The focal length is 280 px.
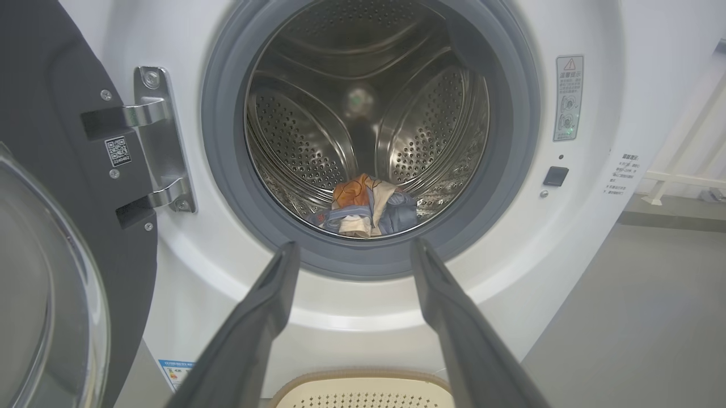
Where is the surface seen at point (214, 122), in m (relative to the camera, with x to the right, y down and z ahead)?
(-0.125, -0.065, 0.230)

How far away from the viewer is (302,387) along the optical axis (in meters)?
0.380

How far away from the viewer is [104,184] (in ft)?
0.602

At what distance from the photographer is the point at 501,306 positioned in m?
0.362

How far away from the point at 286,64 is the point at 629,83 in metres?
0.462

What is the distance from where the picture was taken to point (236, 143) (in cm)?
25.0

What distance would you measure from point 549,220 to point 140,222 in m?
0.406

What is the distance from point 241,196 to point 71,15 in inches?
6.90

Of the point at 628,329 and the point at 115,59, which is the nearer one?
the point at 115,59

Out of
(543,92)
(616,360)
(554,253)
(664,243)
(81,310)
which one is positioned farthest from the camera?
(664,243)

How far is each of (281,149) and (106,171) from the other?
1.136 feet

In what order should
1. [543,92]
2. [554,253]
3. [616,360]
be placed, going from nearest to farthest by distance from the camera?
[543,92] < [554,253] < [616,360]

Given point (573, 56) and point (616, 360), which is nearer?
point (573, 56)

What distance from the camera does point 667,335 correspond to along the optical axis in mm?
649

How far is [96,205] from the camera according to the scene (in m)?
0.180

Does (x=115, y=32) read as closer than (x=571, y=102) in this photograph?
Yes

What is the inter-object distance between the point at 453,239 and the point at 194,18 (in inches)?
12.55

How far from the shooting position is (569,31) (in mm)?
215

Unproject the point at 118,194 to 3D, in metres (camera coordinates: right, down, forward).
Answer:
(-0.179, -0.003, 0.196)

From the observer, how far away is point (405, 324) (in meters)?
0.372

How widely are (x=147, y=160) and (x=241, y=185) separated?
0.077 meters

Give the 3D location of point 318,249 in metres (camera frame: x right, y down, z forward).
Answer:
(-0.054, 0.061, 0.337)

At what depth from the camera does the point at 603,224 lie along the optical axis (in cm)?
30.1
